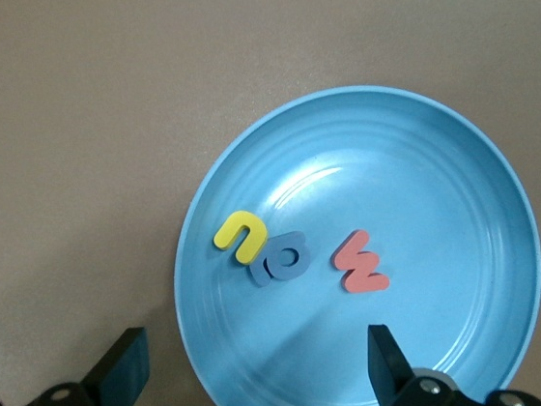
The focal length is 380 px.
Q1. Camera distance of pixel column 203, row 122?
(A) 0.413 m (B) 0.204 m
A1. B

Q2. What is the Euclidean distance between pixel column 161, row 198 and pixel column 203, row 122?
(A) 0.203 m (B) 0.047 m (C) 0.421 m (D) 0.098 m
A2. B

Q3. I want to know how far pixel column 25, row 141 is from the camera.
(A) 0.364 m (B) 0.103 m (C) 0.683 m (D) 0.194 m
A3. D

